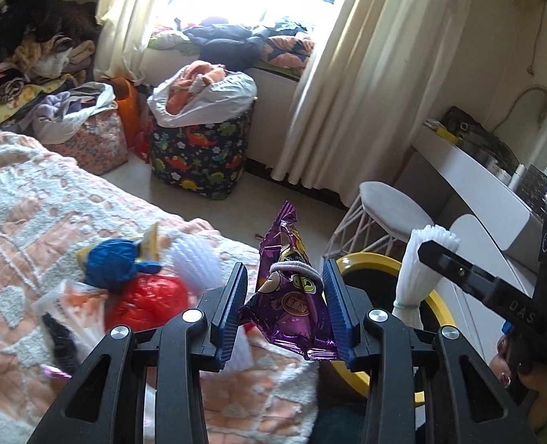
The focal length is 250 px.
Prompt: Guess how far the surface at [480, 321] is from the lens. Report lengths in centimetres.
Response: The depth is 44.0 cm.

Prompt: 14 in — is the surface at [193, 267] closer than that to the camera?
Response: yep

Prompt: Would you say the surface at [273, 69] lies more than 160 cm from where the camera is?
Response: nope

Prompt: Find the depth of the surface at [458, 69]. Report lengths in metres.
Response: Close to 0.882 m.

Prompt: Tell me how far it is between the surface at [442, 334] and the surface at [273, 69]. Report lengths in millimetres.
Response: ~1421 mm

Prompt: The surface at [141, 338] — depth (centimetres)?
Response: 7.4 cm from the camera.

